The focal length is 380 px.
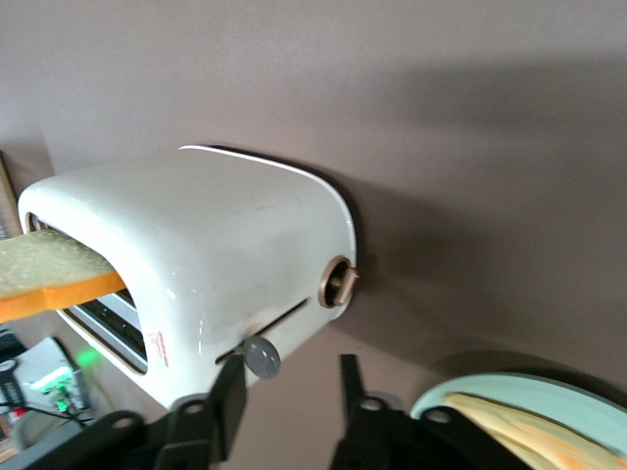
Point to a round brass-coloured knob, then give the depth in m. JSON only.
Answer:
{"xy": [336, 282], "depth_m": 0.272}

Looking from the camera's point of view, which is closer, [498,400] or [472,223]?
[472,223]

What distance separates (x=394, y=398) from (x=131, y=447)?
28.1 centimetres

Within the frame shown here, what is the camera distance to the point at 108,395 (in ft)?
2.964

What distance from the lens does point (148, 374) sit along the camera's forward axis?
0.769 ft

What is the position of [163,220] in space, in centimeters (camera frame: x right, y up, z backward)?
(-8.7, 0.8, -21.1)

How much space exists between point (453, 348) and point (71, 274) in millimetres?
261

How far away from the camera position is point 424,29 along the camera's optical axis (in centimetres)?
22.5

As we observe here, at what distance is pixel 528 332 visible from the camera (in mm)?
247

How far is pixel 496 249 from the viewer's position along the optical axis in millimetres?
242

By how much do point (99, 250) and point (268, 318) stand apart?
0.342 feet

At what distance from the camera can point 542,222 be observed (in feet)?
0.724

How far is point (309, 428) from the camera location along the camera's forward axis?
1.421 ft

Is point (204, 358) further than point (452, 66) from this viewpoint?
No

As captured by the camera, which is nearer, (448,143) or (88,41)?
(448,143)

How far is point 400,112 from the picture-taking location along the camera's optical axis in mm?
250

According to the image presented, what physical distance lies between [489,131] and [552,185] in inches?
1.84

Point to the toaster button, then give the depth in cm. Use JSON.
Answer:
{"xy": [262, 356], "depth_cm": 19.8}

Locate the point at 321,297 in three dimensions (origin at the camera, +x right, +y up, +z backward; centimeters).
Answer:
(0.3, -4.3, -26.4)
